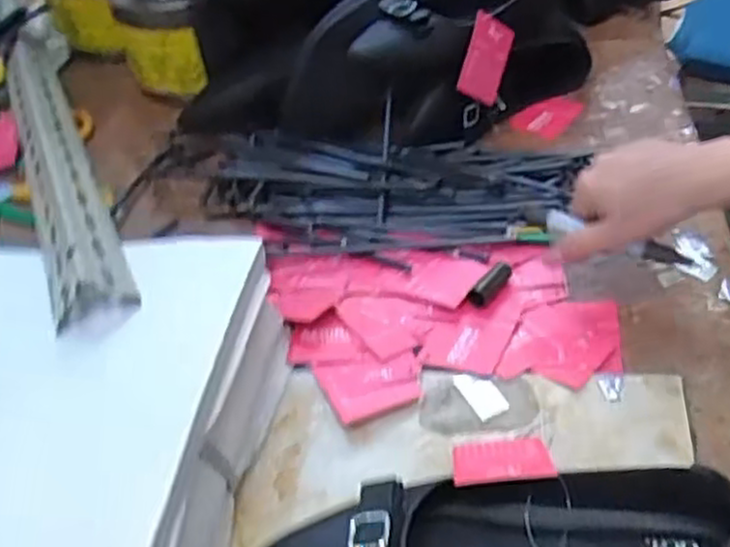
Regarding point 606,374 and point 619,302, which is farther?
point 619,302

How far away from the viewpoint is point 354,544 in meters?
0.380

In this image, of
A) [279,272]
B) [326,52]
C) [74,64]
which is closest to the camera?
[279,272]

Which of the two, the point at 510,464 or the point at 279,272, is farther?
the point at 279,272

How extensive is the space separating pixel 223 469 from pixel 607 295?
0.296 m

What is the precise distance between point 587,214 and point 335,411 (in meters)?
0.218

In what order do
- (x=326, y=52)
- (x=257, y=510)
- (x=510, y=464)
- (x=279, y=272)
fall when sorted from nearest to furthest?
(x=510, y=464), (x=257, y=510), (x=279, y=272), (x=326, y=52)

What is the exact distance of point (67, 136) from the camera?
2.242 feet

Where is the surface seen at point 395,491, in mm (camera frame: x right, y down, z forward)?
(18, 113, 402)

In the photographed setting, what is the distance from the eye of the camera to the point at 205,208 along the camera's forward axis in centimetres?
71.9

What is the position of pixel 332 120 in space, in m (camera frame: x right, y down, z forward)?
(-0.029, -0.153, 0.777)

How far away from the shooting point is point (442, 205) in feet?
2.166

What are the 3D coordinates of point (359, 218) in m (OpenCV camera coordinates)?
(-0.002, -0.047, 0.660)

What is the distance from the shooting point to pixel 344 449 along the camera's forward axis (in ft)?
1.568

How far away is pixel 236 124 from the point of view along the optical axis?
787 millimetres

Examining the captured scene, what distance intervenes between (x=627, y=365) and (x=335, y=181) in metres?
0.314

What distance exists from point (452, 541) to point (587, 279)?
245mm

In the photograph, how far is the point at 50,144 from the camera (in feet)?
2.132

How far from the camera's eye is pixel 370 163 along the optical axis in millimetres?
698

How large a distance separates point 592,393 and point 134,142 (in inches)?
20.99

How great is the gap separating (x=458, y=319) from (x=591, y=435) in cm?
13.6

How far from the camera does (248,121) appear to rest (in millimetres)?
780

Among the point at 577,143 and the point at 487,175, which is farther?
the point at 577,143
